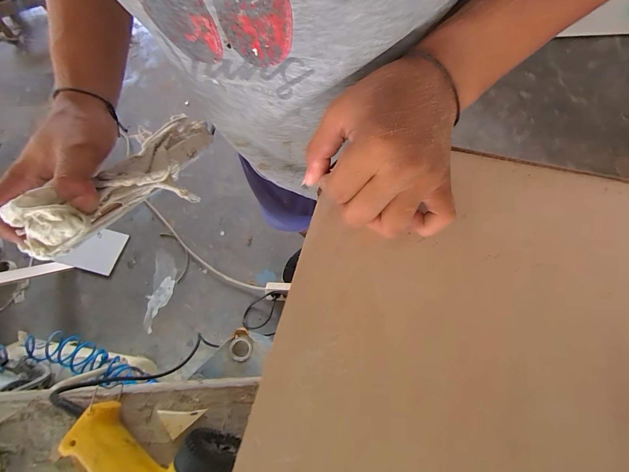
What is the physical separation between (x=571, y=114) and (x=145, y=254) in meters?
2.096

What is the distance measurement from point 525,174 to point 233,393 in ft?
1.186

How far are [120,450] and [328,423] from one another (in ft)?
0.830

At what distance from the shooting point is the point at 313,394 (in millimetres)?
189

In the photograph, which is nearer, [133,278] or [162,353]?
[162,353]

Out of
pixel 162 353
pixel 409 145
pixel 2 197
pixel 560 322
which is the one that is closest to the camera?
pixel 409 145

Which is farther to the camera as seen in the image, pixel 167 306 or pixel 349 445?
pixel 167 306

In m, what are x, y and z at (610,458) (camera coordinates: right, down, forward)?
(0.165, 0.124, 0.170)

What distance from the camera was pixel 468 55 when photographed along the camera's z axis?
0.192 meters

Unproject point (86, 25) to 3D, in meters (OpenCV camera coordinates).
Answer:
(-0.208, -0.193, 0.278)

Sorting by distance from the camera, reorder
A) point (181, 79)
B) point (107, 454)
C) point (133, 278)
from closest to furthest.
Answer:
point (107, 454) < point (133, 278) < point (181, 79)

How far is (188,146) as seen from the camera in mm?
338

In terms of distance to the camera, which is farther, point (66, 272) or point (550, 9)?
point (66, 272)

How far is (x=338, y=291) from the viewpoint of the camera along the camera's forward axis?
21.0 cm

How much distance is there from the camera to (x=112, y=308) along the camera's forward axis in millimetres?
1230

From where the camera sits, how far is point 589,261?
21.8 centimetres

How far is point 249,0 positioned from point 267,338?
3.636ft

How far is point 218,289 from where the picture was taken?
1239mm

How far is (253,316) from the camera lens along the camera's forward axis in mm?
1190

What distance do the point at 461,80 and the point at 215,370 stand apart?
2.747ft

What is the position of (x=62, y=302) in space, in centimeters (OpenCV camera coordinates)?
(-99.4, 26.3, 120.5)

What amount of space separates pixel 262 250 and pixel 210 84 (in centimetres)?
104.2

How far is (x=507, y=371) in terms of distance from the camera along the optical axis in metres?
0.193
